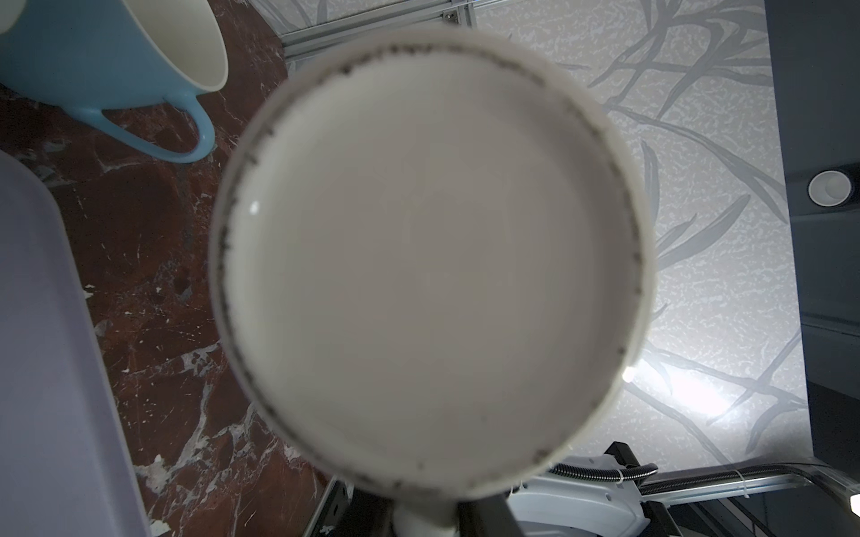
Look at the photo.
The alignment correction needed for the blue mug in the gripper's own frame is 18 centimeters left and 11 centimeters up.
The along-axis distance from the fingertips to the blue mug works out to 12 centimeters.
